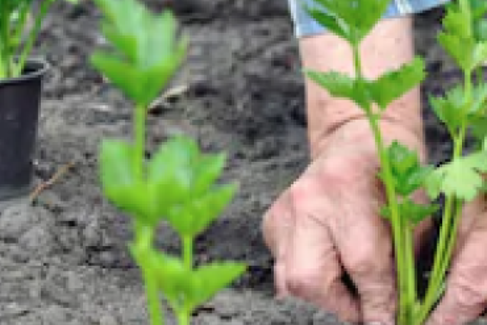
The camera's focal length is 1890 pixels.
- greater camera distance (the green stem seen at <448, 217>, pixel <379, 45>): Pixel <379, 45>.
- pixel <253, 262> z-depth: 5.0 ft.
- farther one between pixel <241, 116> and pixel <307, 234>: Pixel <241, 116>.
